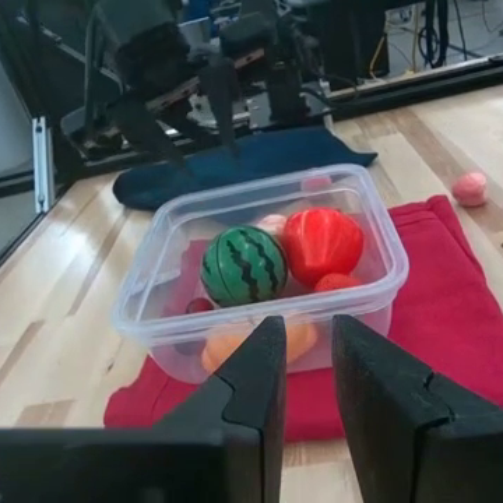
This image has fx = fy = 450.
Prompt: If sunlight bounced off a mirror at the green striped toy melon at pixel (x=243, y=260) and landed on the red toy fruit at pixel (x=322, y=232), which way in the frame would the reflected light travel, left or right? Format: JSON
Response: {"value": "right"}

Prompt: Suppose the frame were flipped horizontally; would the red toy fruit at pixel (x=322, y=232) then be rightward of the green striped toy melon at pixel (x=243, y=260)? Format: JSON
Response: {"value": "no"}

